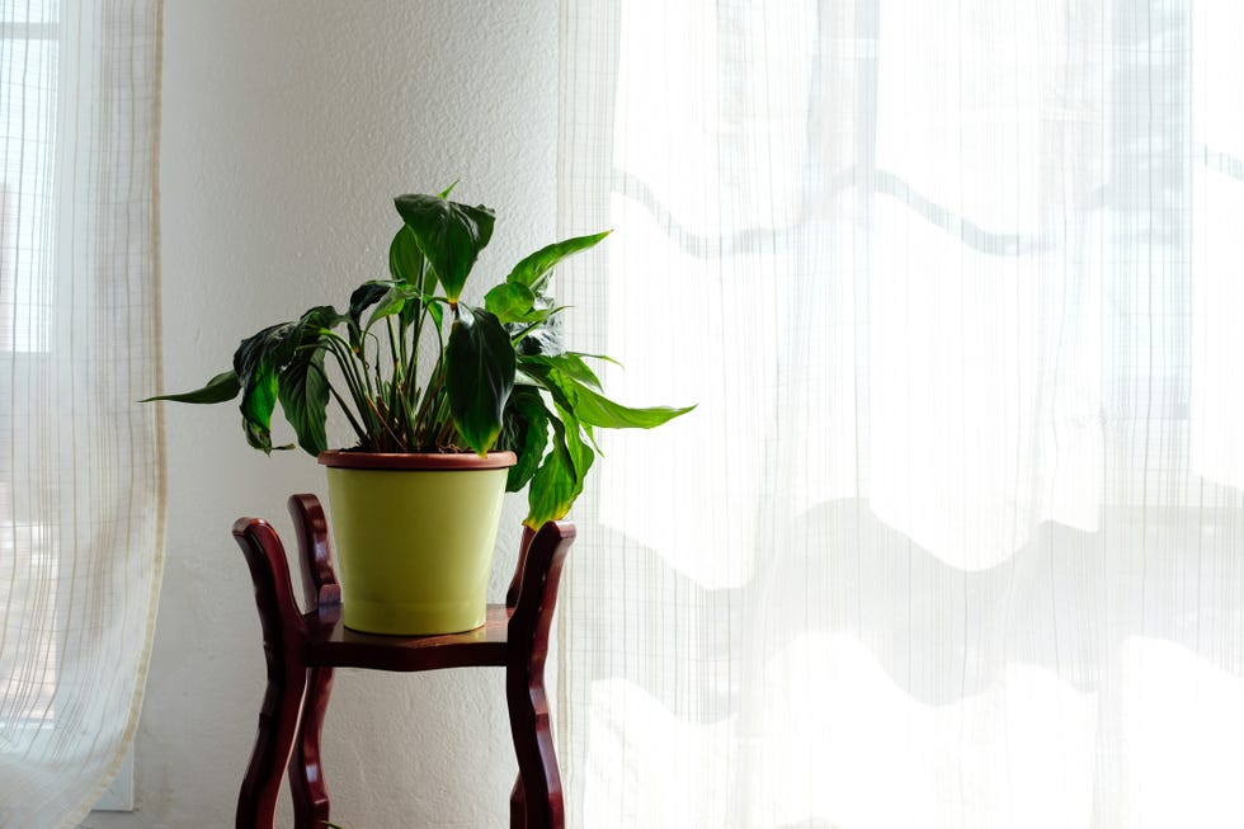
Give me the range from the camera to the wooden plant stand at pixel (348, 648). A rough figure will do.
Around 113 cm
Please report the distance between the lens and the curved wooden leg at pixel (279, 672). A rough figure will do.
Around 113 cm
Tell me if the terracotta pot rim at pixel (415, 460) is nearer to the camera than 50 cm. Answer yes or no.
No
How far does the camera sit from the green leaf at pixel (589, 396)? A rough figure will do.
Around 119 cm
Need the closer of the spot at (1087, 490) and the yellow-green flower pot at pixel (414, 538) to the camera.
The yellow-green flower pot at pixel (414, 538)
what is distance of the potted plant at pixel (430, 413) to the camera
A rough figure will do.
Around 119 cm
